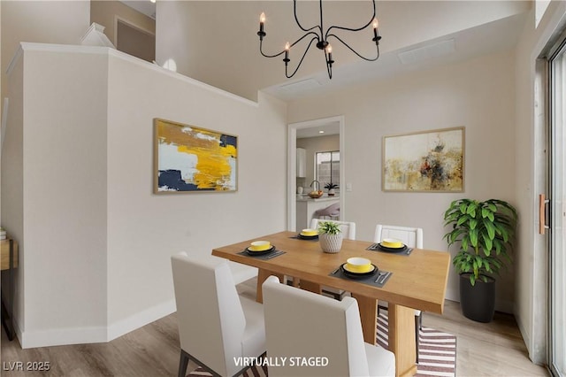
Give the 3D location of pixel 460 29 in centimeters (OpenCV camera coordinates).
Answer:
(151, -136, 226)

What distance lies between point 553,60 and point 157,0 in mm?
5549

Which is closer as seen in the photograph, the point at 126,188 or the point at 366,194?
the point at 126,188

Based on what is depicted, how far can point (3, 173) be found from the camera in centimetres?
249

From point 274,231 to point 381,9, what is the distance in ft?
9.81

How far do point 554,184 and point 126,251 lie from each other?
3.23 m

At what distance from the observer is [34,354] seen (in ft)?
6.36

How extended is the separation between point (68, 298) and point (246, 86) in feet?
9.99

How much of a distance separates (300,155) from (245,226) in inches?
169

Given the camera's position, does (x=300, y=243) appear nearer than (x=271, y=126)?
Yes

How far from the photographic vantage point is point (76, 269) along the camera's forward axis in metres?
2.10

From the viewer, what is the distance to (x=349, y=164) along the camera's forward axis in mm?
3512

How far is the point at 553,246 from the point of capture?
5.81ft

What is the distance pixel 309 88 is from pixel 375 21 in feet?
6.44

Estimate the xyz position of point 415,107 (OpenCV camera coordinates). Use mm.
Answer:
(1520, -930, 3041)

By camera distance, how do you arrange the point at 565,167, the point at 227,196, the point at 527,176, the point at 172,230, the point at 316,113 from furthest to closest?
the point at 316,113 > the point at 227,196 > the point at 172,230 > the point at 527,176 > the point at 565,167

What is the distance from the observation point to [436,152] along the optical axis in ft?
9.57

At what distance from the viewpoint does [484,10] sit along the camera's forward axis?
2148mm

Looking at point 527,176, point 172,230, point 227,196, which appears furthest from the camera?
point 227,196

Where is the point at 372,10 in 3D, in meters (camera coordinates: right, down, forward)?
(0.90, -1.79, 2.66)

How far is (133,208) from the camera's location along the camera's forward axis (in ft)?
7.59

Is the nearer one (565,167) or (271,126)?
(565,167)

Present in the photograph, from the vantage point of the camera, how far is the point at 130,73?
226 cm
